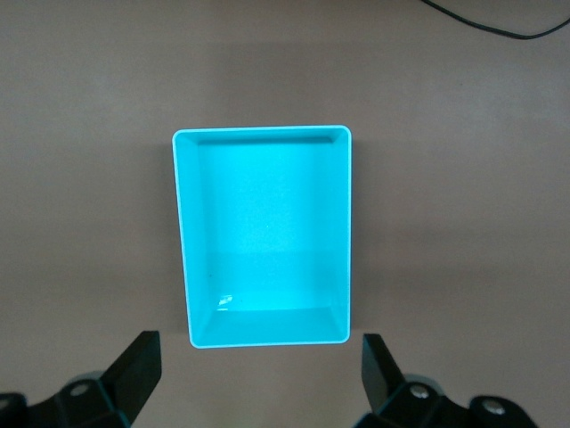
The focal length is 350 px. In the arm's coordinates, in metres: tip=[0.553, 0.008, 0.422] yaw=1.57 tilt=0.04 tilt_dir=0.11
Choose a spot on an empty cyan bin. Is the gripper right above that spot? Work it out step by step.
Empty cyan bin: pixel (260, 129)
Where the gripper would land: (277, 211)
Error right in the picture ≈ -0.018 m
Error up in the picture ≈ 0.127 m
Picture right, in the arm's axes = (cos(yaw), sin(yaw)) = (cos(1.57), sin(1.57)) = (0.001, 1.000)
Picture up, in the arm's axes = (-sin(yaw), cos(yaw)) = (-1.000, 0.001)
Move = error right × picture right + error up × picture up = -0.018 × (0.001, 1.000) + 0.127 × (-1.000, 0.001) = (-0.127, -0.018) m
Goal = tip + move = (0.553, 0.008) + (-0.127, -0.018) = (0.426, -0.010) m
Length of the move = √((-0.127)² + (-0.018)²) = 0.128 m
Lined up (within 0.02 m)? 0.128 ≥ 0.02, so no
